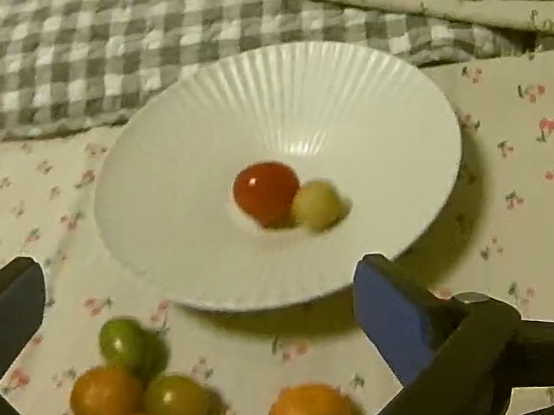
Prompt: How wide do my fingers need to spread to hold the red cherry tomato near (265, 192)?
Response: About 0.034 metres.

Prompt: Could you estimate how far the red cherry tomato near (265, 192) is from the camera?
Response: About 0.350 metres.

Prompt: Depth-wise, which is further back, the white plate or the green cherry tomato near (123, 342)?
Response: The white plate.

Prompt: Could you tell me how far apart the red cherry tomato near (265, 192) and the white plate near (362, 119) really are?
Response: About 0.085 metres.

